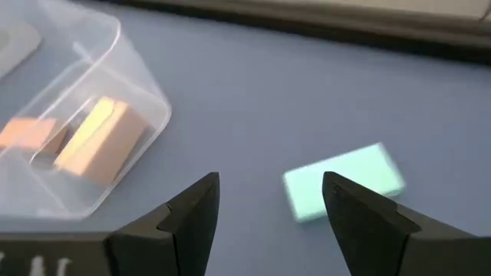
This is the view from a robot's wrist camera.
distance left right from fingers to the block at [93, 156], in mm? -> left by 116mm
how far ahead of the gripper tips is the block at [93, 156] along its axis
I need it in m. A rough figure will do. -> 0.06m
